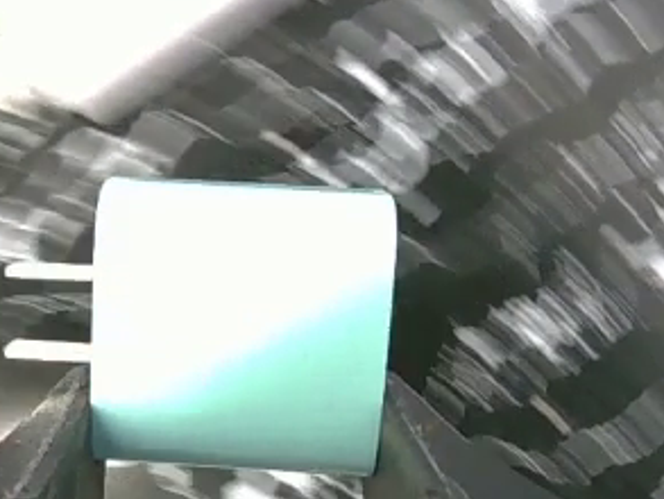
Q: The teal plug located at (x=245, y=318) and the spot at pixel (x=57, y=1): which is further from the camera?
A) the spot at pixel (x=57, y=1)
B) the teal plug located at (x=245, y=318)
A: A
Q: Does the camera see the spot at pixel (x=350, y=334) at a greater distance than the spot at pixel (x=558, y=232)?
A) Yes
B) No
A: B
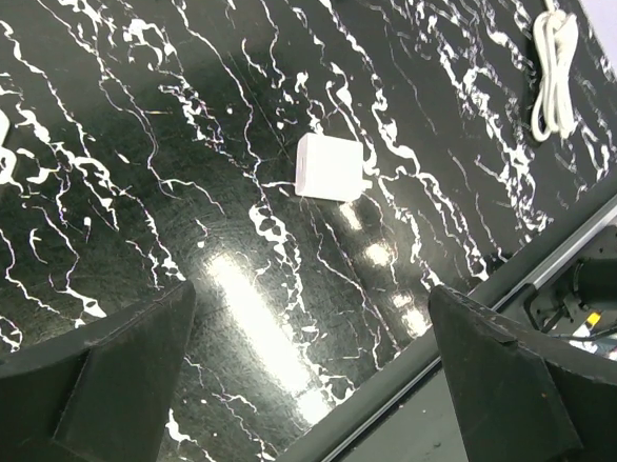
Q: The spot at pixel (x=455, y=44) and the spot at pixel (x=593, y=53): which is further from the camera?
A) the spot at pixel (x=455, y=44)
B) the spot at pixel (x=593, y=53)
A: B
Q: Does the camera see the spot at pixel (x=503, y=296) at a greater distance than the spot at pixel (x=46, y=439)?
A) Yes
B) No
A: A
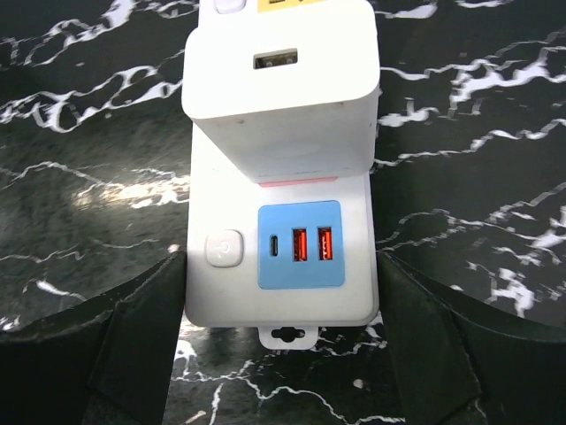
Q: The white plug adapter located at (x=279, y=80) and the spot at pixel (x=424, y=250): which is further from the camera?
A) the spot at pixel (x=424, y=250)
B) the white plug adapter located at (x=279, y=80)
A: A
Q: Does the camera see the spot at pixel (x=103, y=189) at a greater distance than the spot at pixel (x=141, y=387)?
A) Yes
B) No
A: A
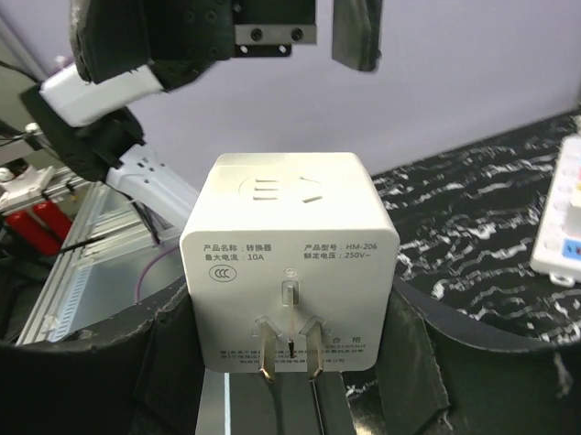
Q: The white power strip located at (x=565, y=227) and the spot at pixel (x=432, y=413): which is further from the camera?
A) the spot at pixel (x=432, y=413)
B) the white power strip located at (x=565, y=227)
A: B
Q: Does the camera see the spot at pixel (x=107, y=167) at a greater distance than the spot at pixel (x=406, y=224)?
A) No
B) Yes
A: A
